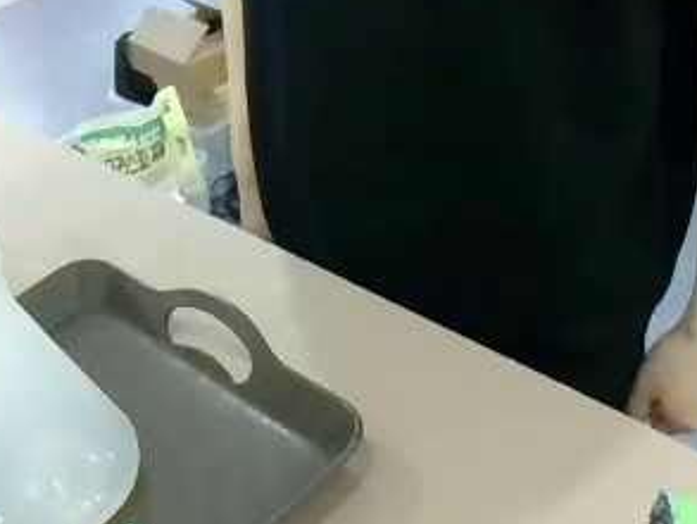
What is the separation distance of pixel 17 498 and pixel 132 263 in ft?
0.859

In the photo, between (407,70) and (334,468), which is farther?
(407,70)

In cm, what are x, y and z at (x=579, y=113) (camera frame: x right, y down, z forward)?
(13.4, -8.9, 49.0)

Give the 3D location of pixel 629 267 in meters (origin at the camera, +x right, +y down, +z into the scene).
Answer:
(0.193, 0.002, 0.574)

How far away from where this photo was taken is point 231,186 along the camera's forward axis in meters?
2.342

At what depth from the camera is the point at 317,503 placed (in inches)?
17.74

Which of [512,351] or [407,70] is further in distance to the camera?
[512,351]

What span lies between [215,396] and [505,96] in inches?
9.83

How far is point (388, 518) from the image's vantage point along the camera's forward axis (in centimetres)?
43.7

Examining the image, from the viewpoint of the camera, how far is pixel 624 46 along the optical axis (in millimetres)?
466

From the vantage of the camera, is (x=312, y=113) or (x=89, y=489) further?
(x=312, y=113)

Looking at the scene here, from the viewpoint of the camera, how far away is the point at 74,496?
1.408ft

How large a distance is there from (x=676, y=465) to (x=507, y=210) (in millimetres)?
189

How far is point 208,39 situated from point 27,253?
170.8 centimetres

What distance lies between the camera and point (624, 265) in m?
0.570

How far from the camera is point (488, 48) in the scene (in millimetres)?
474

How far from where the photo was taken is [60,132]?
280.4 centimetres

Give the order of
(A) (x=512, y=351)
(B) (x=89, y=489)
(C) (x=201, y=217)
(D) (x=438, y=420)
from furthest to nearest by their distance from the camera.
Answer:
(C) (x=201, y=217) > (A) (x=512, y=351) > (D) (x=438, y=420) > (B) (x=89, y=489)

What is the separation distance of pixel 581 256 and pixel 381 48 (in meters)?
0.187

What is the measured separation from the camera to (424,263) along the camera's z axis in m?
0.590

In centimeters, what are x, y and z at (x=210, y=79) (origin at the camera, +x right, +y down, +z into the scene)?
(-36.7, -48.6, 224.7)

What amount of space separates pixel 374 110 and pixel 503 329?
0.602ft

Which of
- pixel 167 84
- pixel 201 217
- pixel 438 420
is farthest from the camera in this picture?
pixel 167 84
